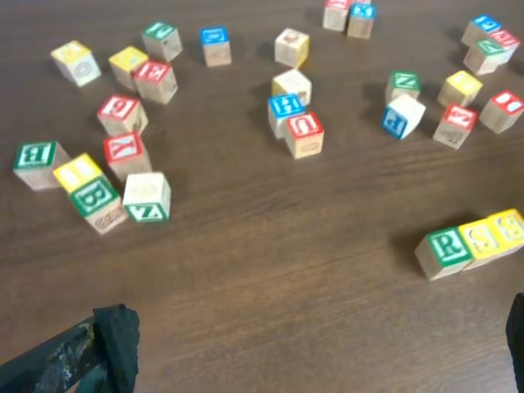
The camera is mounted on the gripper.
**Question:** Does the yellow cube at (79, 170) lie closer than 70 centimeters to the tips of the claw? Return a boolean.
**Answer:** true

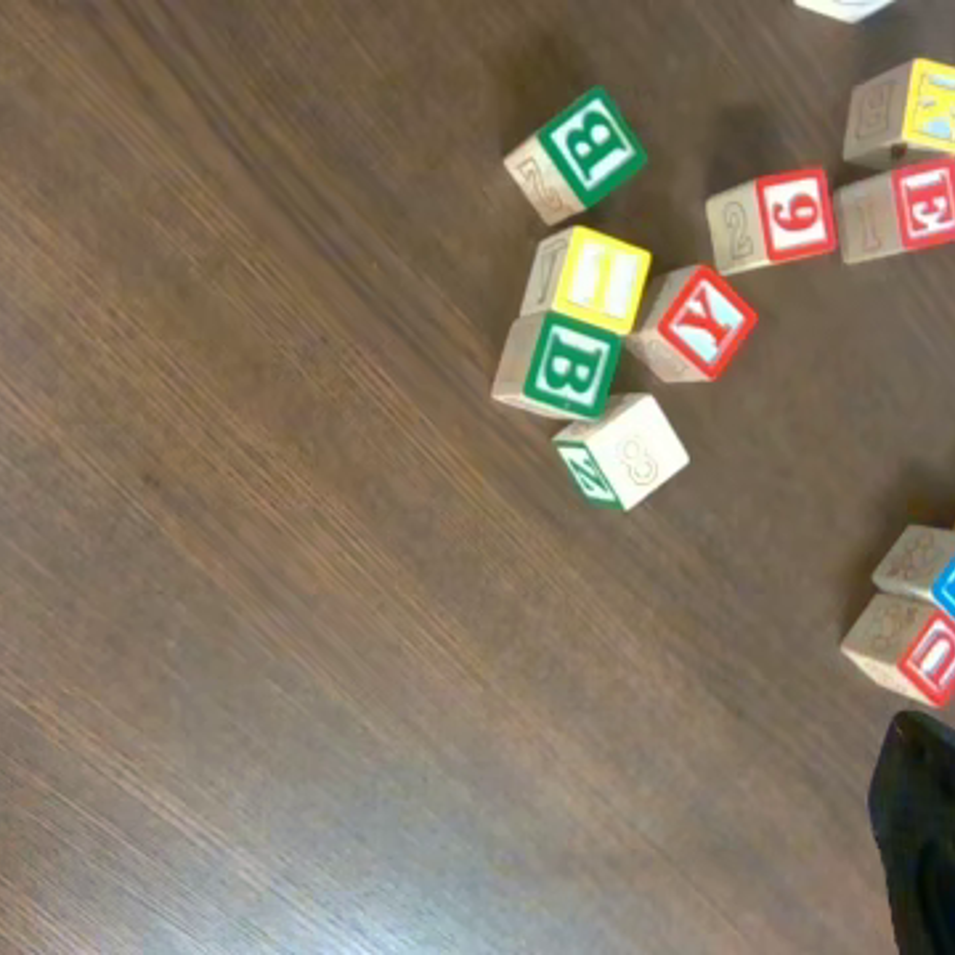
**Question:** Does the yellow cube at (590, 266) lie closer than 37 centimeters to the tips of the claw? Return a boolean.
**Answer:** true

